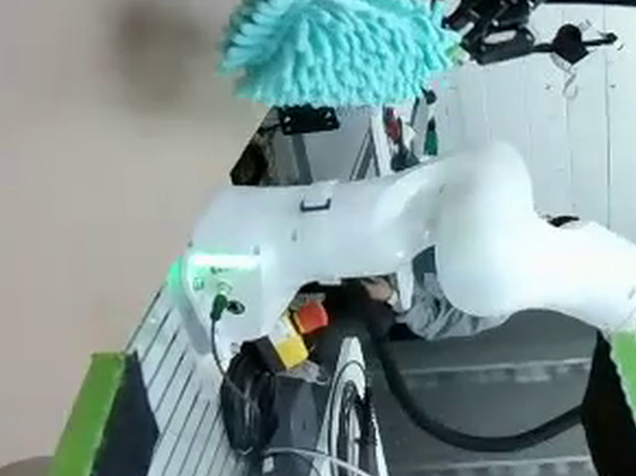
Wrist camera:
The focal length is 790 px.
Input: Depth reading at the spot at (617, 140) in metres? Round it.
Output: roughly 3.84 m
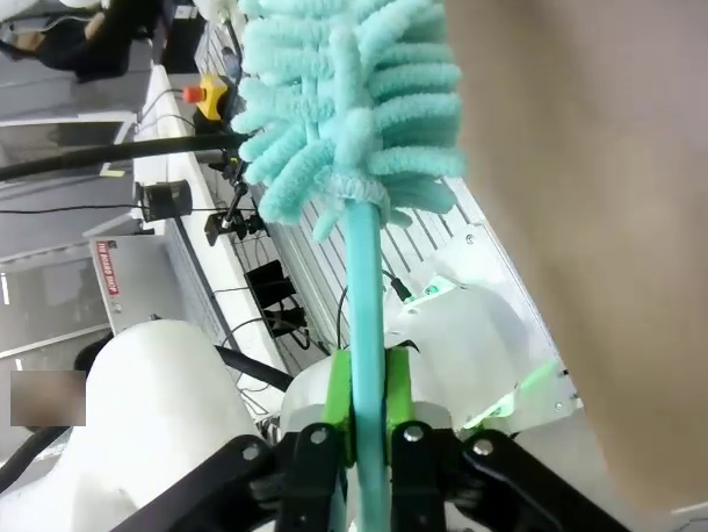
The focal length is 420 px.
Input: Depth reading at the spot at (526, 352) in metres? Round it.
Output: roughly 0.42 m
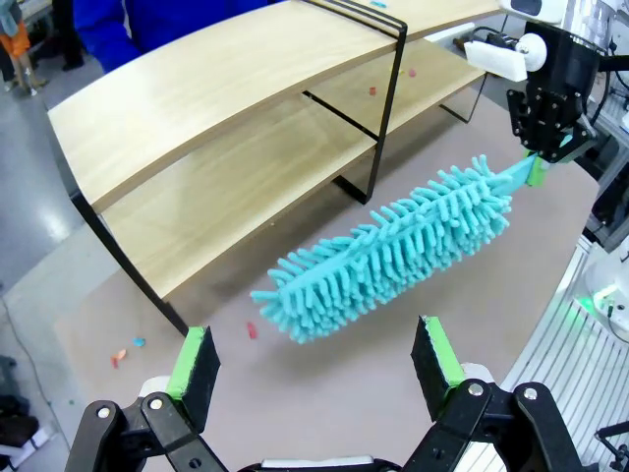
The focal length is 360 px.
Input: Depth reading at the spot at (98, 390) in metres? Round it.
Output: roughly 0.47 m
